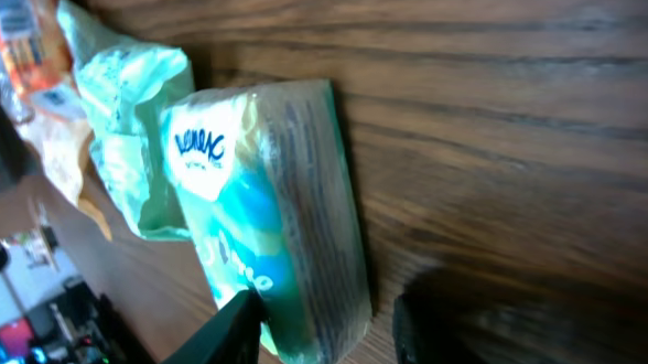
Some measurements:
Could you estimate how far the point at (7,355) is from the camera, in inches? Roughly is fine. Roughly 90 inches.
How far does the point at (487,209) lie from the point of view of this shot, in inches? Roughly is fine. Roughly 3 inches.
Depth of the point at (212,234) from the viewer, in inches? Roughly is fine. Roughly 4 inches.
